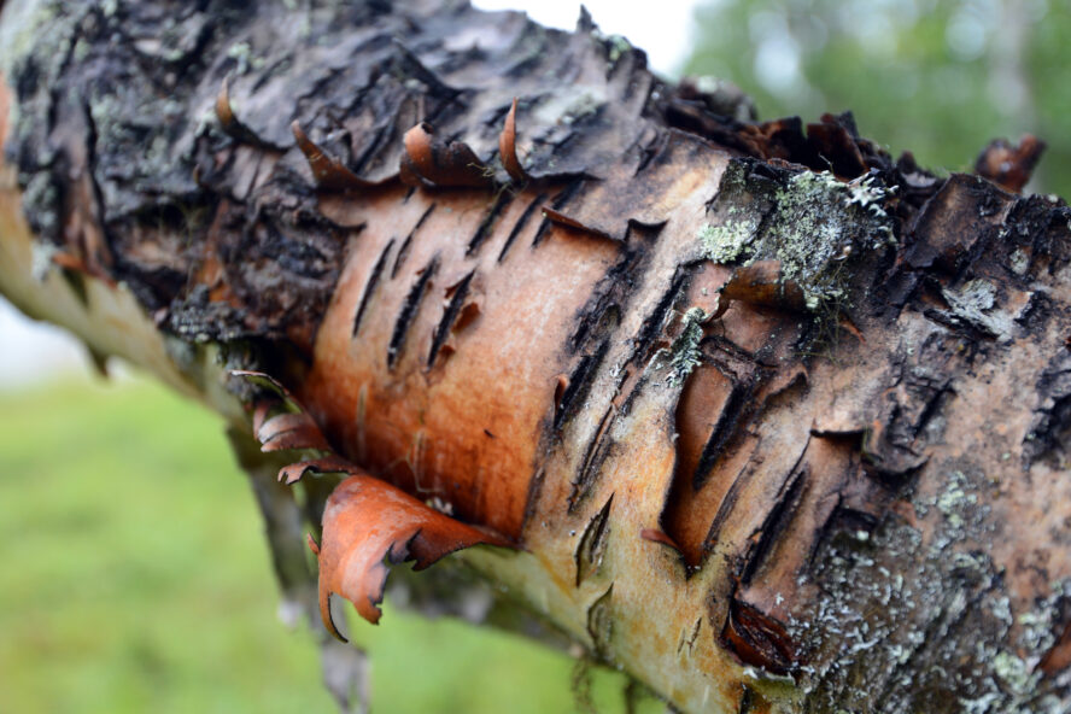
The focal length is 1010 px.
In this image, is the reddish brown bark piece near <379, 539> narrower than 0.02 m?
Nope.
